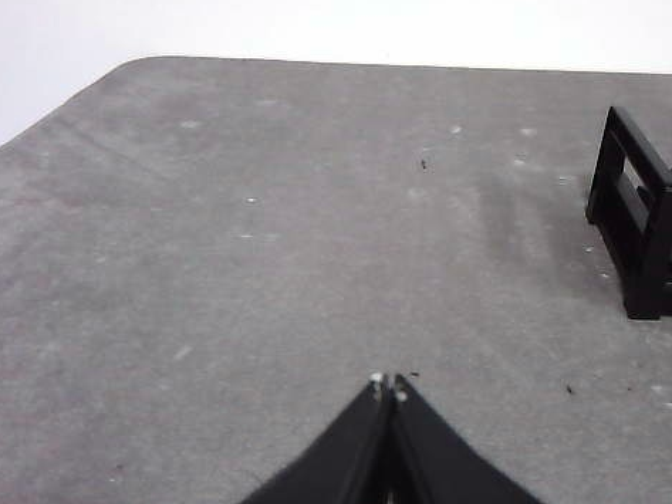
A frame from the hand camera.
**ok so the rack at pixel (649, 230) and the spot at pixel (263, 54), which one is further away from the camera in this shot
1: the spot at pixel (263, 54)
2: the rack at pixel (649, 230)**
1

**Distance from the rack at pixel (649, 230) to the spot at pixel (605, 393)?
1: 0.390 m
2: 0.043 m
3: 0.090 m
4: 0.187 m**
3

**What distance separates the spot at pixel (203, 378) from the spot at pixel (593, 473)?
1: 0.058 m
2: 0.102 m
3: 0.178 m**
3

